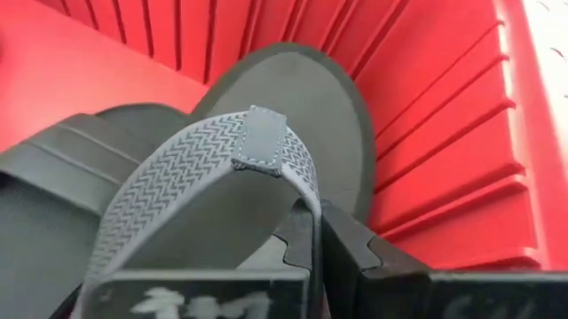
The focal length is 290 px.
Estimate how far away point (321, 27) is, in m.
0.214
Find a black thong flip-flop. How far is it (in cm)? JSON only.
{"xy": [267, 98], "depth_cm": 17.4}
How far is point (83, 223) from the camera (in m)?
0.186
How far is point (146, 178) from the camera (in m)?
0.102
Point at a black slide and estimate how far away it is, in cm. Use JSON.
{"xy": [53, 168], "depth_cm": 17.4}
